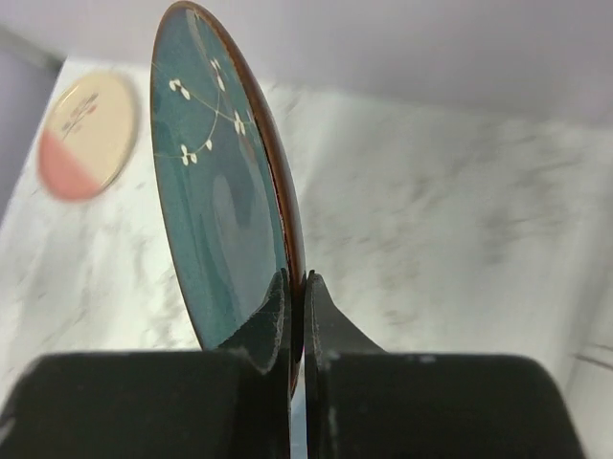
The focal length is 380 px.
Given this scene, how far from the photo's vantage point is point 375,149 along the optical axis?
0.40m

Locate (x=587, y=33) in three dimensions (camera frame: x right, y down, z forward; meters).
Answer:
(0.171, -0.119, 0.224)

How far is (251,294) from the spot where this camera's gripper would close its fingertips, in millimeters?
58

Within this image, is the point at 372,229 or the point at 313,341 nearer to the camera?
the point at 313,341

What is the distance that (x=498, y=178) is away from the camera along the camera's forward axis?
1.137 ft

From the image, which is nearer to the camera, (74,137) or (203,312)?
(203,312)

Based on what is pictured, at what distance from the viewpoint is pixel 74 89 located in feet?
2.05

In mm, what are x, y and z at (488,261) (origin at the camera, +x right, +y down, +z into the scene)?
(166, 28, 336)

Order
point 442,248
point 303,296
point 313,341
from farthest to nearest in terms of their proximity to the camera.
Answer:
point 442,248
point 303,296
point 313,341

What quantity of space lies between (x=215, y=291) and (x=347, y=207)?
20.1 cm

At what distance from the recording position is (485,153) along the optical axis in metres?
0.35

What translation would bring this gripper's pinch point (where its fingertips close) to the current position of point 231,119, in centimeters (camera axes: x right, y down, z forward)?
(-3.3, -7.3, 2.7)

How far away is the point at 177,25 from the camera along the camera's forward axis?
0.590 feet

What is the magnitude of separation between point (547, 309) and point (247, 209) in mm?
274

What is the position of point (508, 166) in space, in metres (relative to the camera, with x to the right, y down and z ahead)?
(0.189, -0.059, 0.345)

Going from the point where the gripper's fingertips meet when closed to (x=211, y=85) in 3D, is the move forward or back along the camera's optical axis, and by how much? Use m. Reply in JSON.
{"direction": "forward", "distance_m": 0.032}

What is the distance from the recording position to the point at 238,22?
13.45 inches

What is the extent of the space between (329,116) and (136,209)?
29.5 cm

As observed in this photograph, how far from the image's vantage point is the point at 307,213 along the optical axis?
41.5cm

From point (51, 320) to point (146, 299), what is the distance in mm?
183

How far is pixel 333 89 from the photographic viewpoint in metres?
0.41

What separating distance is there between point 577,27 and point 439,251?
197mm

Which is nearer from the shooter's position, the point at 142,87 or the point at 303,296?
the point at 303,296

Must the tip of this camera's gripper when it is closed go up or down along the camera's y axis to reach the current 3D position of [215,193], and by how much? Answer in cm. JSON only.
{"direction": "up", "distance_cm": 4.1}

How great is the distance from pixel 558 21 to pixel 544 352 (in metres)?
0.24

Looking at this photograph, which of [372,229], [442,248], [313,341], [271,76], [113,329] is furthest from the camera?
[113,329]

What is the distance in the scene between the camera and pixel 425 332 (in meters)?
0.34
